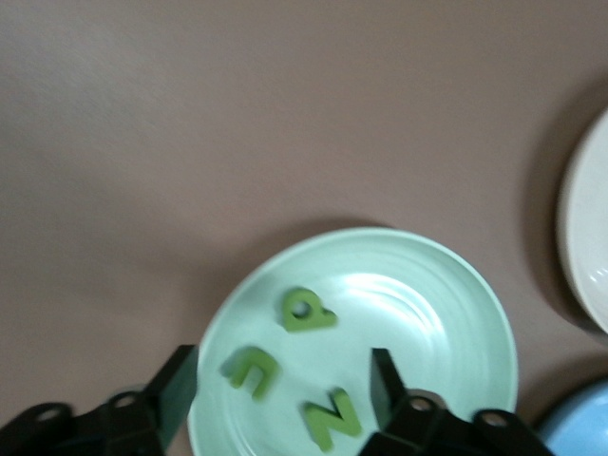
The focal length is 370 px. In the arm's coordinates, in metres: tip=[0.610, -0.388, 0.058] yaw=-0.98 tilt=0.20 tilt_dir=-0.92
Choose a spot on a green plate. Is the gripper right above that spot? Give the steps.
Green plate: at (400, 294)
Going straight down, the gripper lands at: (270, 329)
Offset right in the image ≈ 0.082 m
Offset up in the image ≈ 0.017 m
Image right, in the arm's axes = (cos(yaw), sin(yaw)) = (cos(-0.98), sin(-0.98)) = (0.557, -0.830)
Image up, in the arm's axes = (-sin(yaw), cos(yaw)) = (0.830, 0.557)
Move = offset right × image right + offset up × image up = 0.082 × (0.557, -0.830) + 0.017 × (0.830, 0.557) = (0.060, -0.059) m
New position = tip + move = (0.610, -0.388) + (0.060, -0.059) = (0.670, -0.447) m
Length of the move = √(0.060² + (-0.059)²) = 0.084 m
Lined up (within 0.02 m)? 0.084 ≥ 0.02, so no
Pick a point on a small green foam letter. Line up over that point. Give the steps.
Small green foam letter: at (321, 420)
Going straight down, the gripper lands at: (270, 329)
Offset right in the image ≈ 0.030 m
Offset up in the image ≈ -0.060 m
Image right, in the arm's axes = (cos(yaw), sin(yaw)) = (cos(-0.98), sin(-0.98)) = (0.557, -0.830)
Image up, in the arm's axes = (-sin(yaw), cos(yaw)) = (0.830, 0.557)
Move = offset right × image right + offset up × image up = 0.030 × (0.557, -0.830) + (-0.060) × (0.830, 0.557) = (-0.033, -0.058) m
New position = tip + move = (0.610, -0.388) + (-0.033, -0.058) = (0.577, -0.446) m
Length of the move = √((-0.033)² + (-0.058)²) = 0.067 m
Already lined up (within 0.02 m)? 0.067 ≥ 0.02, so no
